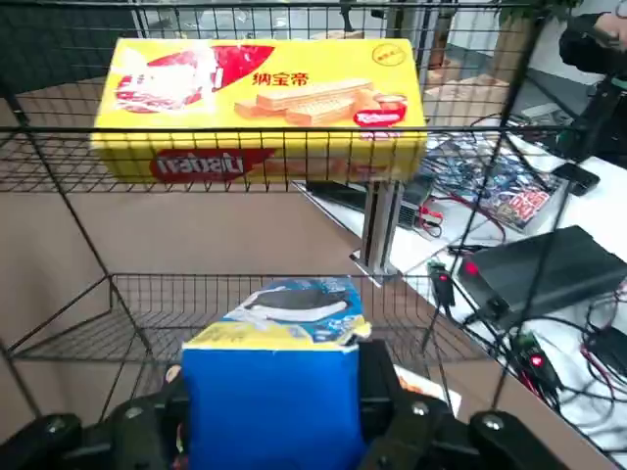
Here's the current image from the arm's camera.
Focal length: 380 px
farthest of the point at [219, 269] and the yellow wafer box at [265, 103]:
the point at [219, 269]
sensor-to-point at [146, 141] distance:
21.5cm
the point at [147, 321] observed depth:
57.9cm
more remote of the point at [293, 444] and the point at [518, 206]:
the point at [518, 206]
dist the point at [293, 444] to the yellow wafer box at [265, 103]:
19.0cm
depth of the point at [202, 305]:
60.5cm
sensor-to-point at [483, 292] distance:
59.3cm
